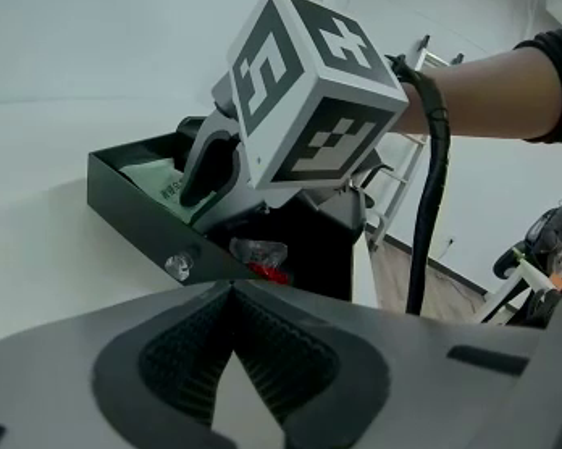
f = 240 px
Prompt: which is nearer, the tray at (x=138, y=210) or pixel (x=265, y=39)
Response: pixel (x=265, y=39)

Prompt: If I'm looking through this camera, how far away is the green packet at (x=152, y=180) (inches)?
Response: 8.9

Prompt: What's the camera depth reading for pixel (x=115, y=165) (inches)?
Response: 7.6

